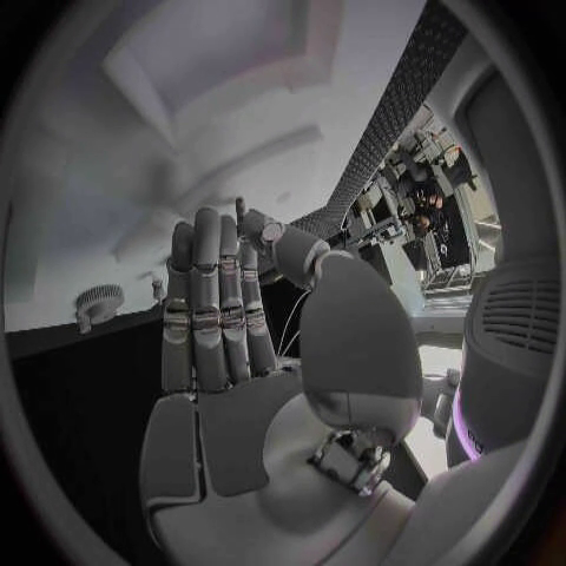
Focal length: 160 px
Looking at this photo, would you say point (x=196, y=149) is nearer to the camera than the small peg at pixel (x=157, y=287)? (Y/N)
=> Y
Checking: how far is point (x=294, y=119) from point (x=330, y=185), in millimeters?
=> 133 mm
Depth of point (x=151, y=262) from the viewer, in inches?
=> 5.3 in
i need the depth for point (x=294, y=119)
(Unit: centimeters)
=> 7.8 cm
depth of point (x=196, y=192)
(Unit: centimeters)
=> 9.6 cm
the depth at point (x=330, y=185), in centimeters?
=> 19.3 cm
